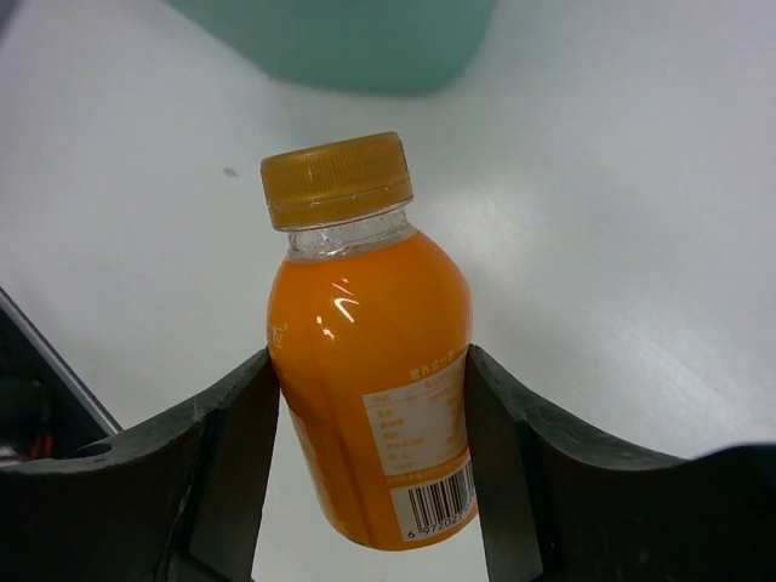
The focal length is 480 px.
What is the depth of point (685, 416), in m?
0.272
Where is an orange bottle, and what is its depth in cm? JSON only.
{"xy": [370, 309], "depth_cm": 11.2}
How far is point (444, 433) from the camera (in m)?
0.123
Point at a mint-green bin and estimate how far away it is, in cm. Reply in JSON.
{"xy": [348, 45], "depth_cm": 30.9}
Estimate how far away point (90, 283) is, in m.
0.394
